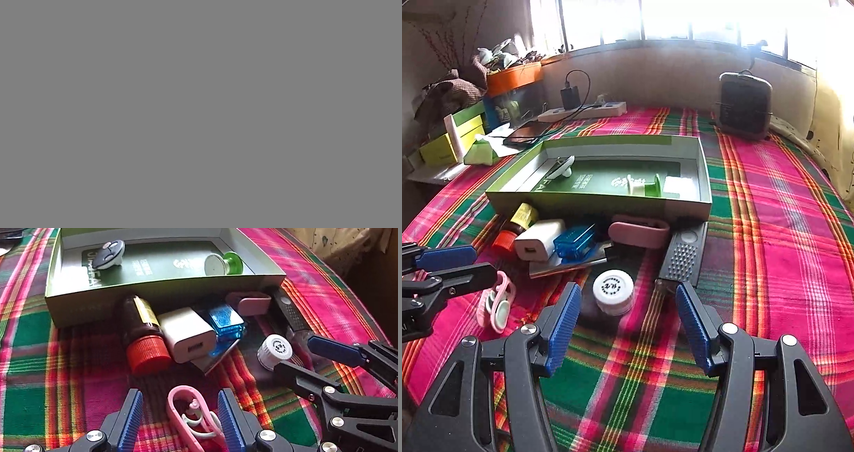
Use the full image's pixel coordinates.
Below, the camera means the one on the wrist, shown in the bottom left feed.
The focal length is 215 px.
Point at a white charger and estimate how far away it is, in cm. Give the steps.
Position in the image: (190, 334)
Endpoints: (166, 341), (209, 325)
Size in the image = √((209 - 166)² + (341 - 325)²) = 46 px
Actual size ≈ 3.2 cm
Depth = focal length · actual size / size in the image = 215 · 3.2 / 46 = 15.0 cm
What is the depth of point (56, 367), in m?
0.142
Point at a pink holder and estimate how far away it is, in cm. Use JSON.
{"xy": [251, 302], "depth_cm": 19.0}
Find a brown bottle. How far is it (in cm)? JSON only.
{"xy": [143, 332], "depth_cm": 13.9}
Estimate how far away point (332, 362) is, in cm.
18.9
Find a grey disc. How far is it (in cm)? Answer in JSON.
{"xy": [110, 253], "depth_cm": 20.6}
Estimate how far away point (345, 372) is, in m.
0.183
